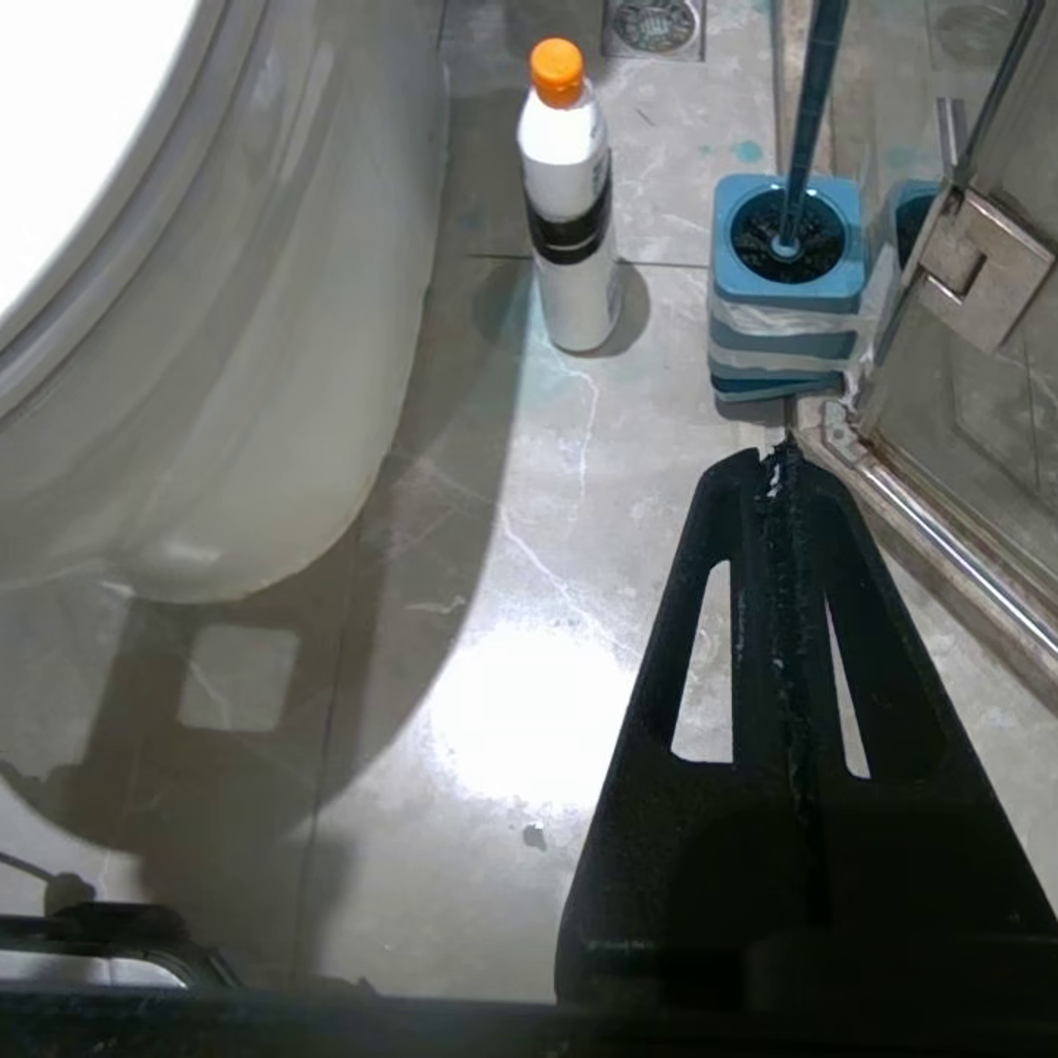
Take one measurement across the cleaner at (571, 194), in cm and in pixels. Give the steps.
True span ≈ 5.7 cm
Endpoints: (526, 200), (611, 189)
Span in pixels = √((611 - 526)² + (200 - 189)²) = 86 px
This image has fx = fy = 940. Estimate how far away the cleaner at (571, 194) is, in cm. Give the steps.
Distance = focal length · true span / span in pixels = 940 · 5.7 / 86 = 62.3 cm
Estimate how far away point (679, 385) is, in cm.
77.2
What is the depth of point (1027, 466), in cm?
56.3
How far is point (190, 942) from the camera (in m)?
0.62
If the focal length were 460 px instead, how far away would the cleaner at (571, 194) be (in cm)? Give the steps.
Distance = focal length · true span / span in pixels = 460 · 5.7 / 86 = 30.5 cm
